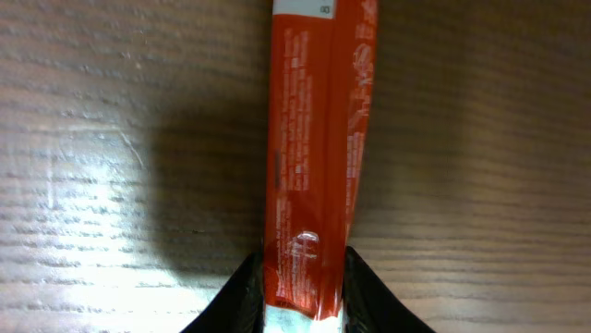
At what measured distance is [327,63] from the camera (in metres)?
0.08

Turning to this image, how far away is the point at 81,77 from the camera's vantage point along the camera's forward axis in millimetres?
70

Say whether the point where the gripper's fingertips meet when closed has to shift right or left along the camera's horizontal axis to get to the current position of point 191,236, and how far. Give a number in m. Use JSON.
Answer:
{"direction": "left", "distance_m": 0.029}

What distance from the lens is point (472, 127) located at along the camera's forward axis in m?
0.10

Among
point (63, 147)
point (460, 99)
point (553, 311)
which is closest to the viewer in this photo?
point (63, 147)

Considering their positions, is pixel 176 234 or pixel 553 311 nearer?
pixel 176 234

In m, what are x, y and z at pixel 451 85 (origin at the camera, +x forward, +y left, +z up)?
(0.096, -0.051, 0.026)

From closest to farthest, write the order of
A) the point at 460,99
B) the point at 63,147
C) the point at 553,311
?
1. the point at 63,147
2. the point at 460,99
3. the point at 553,311

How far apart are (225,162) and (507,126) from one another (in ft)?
0.33

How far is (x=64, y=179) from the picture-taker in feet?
0.25

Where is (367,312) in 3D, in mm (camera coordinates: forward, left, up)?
(60, -15, -30)

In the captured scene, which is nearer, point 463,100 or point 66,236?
point 66,236

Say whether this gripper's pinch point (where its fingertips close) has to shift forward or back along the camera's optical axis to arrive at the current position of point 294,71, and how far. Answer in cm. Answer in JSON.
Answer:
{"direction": "back", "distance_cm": 1.7}

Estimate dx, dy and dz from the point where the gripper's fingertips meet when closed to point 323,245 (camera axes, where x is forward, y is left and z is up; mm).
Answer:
(-9, -9, 12)

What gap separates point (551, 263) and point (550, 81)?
0.08 metres

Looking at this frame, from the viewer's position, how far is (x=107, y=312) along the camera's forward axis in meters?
0.09

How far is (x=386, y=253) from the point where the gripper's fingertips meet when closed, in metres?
0.04

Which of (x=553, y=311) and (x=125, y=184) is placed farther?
(x=553, y=311)

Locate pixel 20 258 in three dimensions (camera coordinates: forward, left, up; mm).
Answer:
(77, 71, -24)

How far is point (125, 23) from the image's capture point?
0.228ft

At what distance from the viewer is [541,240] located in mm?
129

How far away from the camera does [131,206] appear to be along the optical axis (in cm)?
8.1

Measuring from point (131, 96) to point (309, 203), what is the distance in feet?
0.17

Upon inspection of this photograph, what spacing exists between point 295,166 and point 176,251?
43 mm

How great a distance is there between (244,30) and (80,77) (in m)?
0.04

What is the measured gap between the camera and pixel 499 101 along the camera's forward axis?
0.10m

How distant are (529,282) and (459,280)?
41mm
